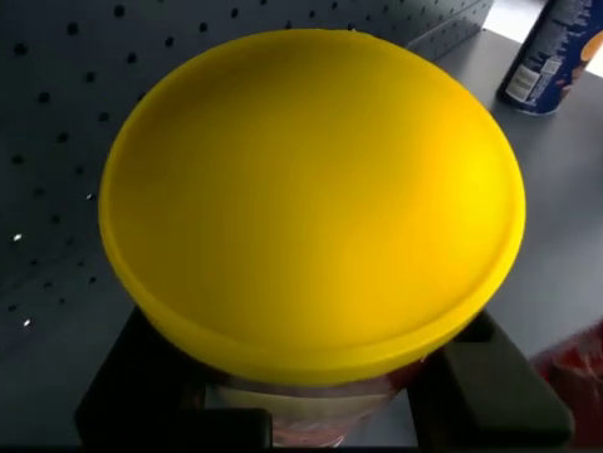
### The point at column 476, row 43: less than 1.2 m from camera?
yes

### distance the point at column 476, row 43 and the point at column 533, row 55
Use meters. Just the number.
0.157

### Which is further off, the point at column 400, row 422 or the point at column 528, row 160?
point at column 528, row 160

### Assess if the point at column 533, row 55 is at a larger distance from the camera than the point at column 102, row 107.
yes

